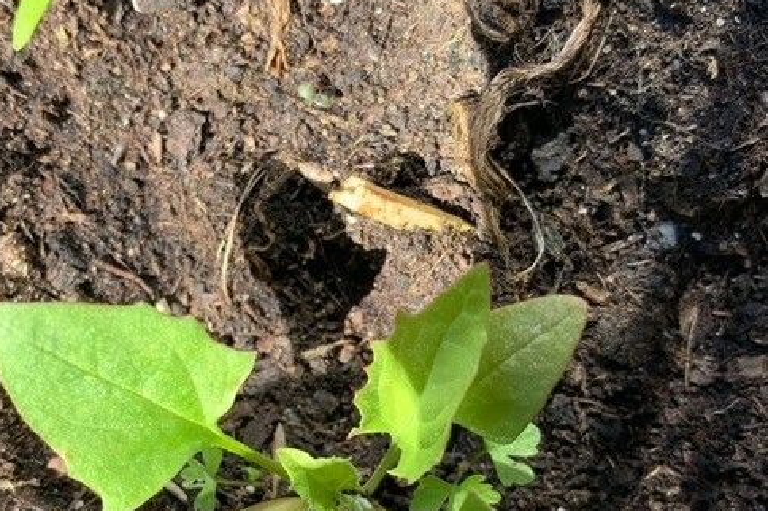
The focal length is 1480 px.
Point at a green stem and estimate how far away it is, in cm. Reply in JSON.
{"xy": [251, 456], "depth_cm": 26.3}
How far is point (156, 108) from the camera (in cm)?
29.4
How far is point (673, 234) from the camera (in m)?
0.281
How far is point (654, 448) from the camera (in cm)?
27.3
